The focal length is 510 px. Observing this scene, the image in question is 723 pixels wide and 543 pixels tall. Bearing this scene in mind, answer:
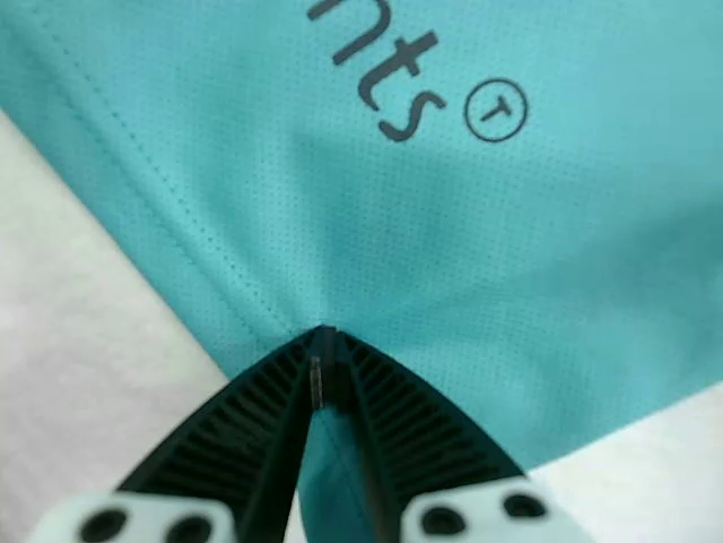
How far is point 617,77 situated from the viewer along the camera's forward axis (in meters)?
0.106

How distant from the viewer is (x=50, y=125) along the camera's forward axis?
0.116 meters

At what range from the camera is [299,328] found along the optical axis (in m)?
0.124

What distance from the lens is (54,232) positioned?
0.121 metres

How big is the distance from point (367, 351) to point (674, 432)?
80mm

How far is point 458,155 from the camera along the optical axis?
11.2cm

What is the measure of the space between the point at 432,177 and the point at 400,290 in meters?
0.027

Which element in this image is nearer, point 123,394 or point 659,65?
point 659,65

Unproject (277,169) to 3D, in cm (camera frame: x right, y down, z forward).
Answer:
(-1.9, -2.3, 11.5)

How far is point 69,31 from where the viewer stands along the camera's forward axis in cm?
11.0

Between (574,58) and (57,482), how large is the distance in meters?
0.171

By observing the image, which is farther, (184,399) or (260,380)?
(184,399)

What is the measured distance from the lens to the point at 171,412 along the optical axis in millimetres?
135

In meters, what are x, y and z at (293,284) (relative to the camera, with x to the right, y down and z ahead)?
(-0.016, 0.003, 0.122)

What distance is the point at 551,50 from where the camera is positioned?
106 mm

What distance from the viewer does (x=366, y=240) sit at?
119 millimetres

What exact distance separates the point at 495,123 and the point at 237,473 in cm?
8.5

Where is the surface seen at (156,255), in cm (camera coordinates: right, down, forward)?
(-4.9, -0.4, 12.2)

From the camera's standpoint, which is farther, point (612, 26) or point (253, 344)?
point (253, 344)

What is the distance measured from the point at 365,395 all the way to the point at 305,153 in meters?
0.054
